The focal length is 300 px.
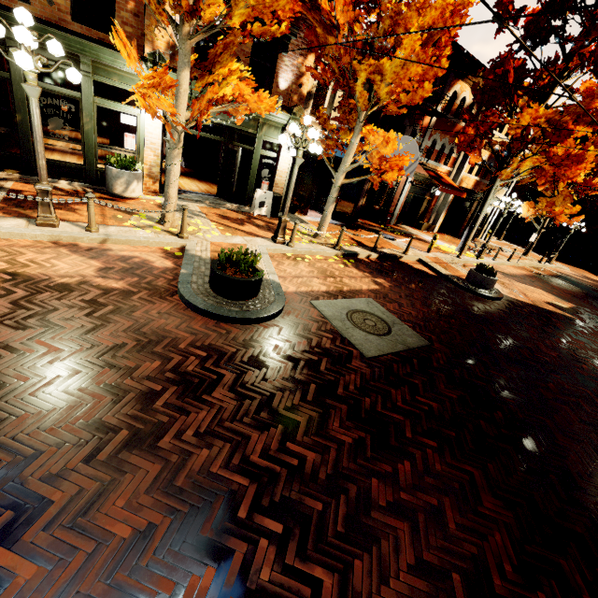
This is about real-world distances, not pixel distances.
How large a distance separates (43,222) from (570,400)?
11.7 meters

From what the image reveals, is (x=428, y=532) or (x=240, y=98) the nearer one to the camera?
(x=428, y=532)

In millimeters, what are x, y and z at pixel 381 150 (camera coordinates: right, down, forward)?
(2491, -4462, 9008)

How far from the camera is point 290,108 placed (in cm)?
1161

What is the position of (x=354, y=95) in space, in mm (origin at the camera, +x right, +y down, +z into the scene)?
(1671, -6107, 8984)

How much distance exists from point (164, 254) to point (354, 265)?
601 centimetres

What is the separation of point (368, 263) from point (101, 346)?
8831 mm

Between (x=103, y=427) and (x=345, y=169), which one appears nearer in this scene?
(x=103, y=427)

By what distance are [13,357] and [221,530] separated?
321 cm

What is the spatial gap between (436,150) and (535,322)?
521 inches

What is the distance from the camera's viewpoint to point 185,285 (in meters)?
5.84

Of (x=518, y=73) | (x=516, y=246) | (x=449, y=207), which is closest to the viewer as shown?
(x=518, y=73)

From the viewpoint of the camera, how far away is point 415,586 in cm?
264

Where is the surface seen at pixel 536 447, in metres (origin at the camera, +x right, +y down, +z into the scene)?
(3.70, 2.30, 4.65)

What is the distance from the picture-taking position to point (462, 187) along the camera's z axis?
20797 mm

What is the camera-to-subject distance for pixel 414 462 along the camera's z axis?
3787 millimetres

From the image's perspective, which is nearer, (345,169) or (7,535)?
(7,535)

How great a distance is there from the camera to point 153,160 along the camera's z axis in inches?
403

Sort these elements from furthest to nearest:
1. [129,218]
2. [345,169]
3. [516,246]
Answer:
[516,246] → [345,169] → [129,218]

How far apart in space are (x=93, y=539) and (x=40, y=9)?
38.0ft

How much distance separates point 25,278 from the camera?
4969 mm

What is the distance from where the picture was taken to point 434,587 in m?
2.67

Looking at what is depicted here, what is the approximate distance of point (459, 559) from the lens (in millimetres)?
2932
